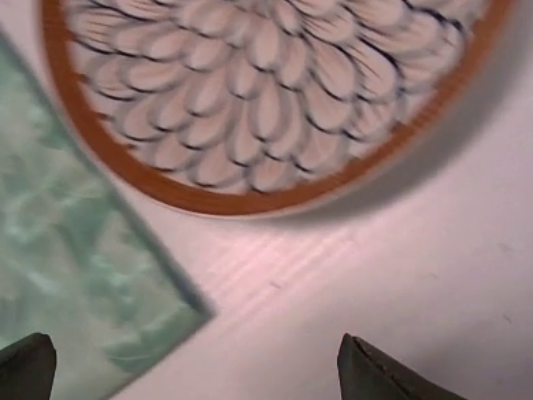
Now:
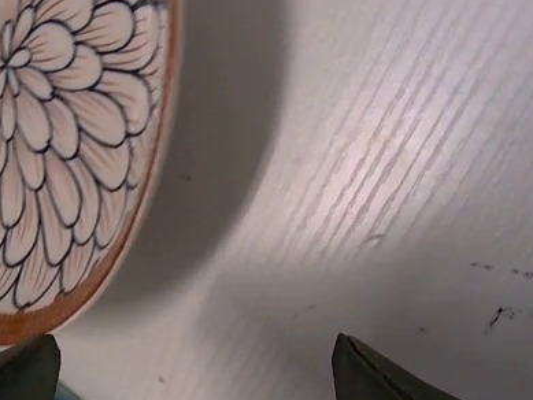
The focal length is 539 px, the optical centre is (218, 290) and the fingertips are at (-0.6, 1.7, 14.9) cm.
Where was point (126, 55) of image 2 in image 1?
[387, 40]
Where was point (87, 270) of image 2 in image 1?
[286, 183]
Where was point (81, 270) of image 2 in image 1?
[275, 180]
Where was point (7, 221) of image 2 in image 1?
[196, 109]
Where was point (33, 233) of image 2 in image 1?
[219, 129]
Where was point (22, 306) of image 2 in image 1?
[202, 184]
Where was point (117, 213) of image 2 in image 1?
[328, 150]
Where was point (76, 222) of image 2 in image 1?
[273, 139]
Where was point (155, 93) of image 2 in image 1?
[409, 82]
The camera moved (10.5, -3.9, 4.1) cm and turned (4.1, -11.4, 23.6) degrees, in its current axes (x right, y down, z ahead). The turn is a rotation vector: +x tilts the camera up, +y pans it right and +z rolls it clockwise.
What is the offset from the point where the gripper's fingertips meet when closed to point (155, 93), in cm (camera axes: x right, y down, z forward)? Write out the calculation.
In image 1: (409, 82)
Lens distortion: small
Without the rotation = (409, 82) rotated by (-4.1, 11.4, -23.6) degrees = (428, 27)
Parallax in x = 428 − 155 = 273 px
Pixels from centre = 428 − 218 = 210 px
Depth = (focal length × move right − pixels from centre × move ahead) ÷ parallax = (539 × 10.5 − 210 × 4.1) ÷ 273 = (5659.5 − 861) ÷ 273 = 4798.5 ÷ 273 = 17.6 cm
Right of the camera = (x − centre x) × depth ÷ focal length = (155 − 218) × 17.6 ÷ 539 = -2.1 cm
Down from the camera = (y − centre y) × depth ÷ focal length = (93 − 290) × 17.6 ÷ 539 = -6.4 cm
Offset = (right, down, depth) − fingertips = (-2.1, -6.4, 17.6) − (-0.6, 1.7, 14.9) = (-1.5, -8.1, 2.7) cm
If I closed now, would that point be between the fingertips? no
